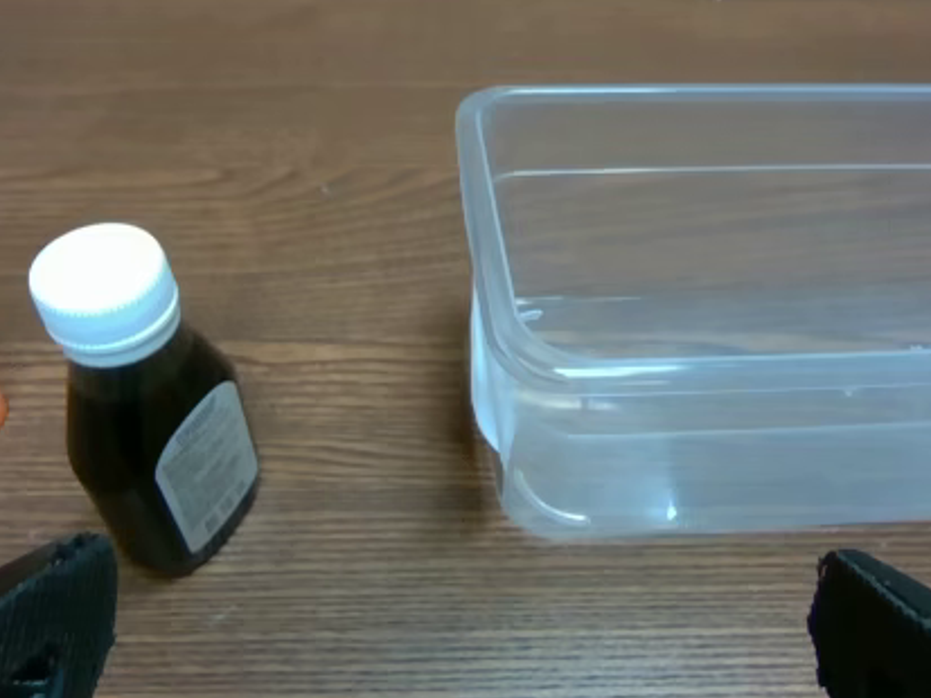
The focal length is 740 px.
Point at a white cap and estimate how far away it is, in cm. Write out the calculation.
Position in the image: (102, 280)
Edges: (80, 228), (131, 360)
Span in pixels = sqrt((131 - 80)^2 + (360 - 228)^2) = 142 px
Real span ≈ 3.4 cm
Depth = focal length * real span / span in pixels = 740 * 3.4 / 142 = 17.7 cm
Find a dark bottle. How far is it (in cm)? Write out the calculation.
Position in the image: (161, 449)
Edges: (68, 418), (233, 374)
Span in pixels = sqrt((233 - 68)^2 + (418 - 374)^2) = 171 px
Real span ≈ 4.3 cm
Depth = focal length * real span / span in pixels = 740 * 4.3 / 171 = 18.6 cm
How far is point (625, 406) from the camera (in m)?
0.18
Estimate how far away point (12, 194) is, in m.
0.36
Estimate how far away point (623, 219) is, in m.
0.29
